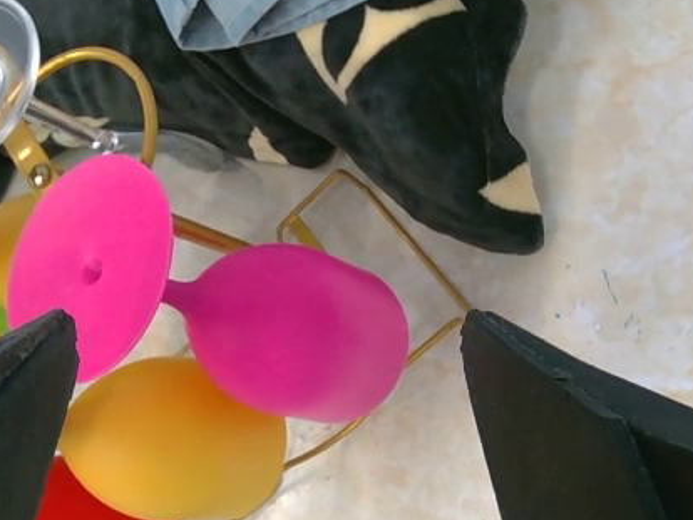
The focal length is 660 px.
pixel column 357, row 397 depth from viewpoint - 30.4 cm
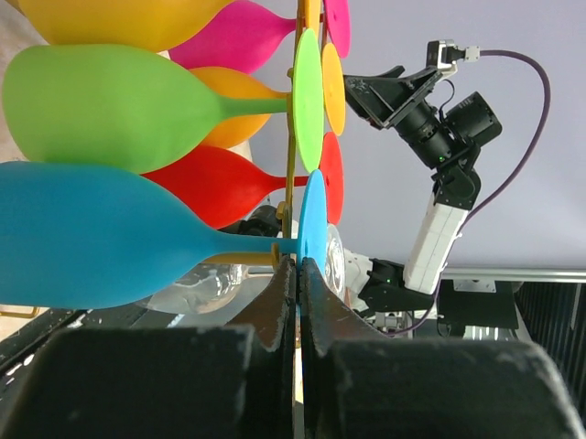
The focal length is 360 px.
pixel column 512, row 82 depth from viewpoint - 75.7 cm
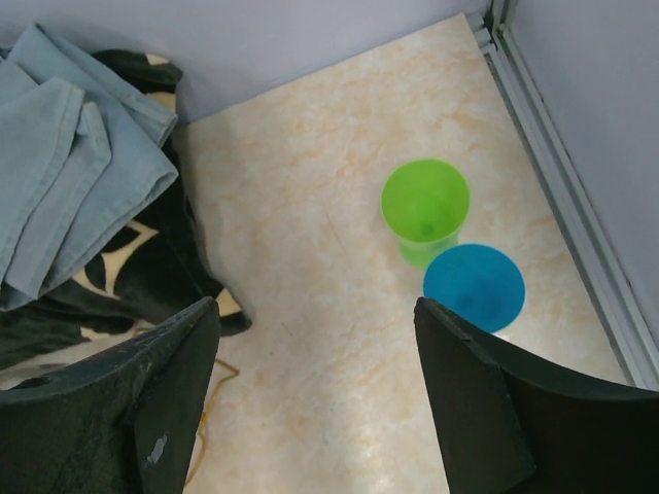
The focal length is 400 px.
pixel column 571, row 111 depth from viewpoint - 50.9 cm
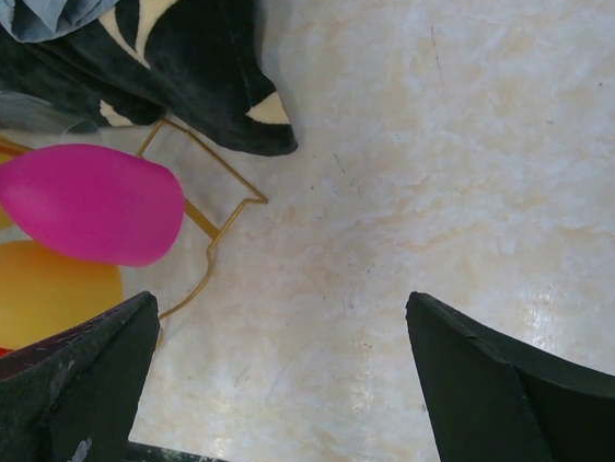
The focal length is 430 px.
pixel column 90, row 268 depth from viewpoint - 30.0 cm
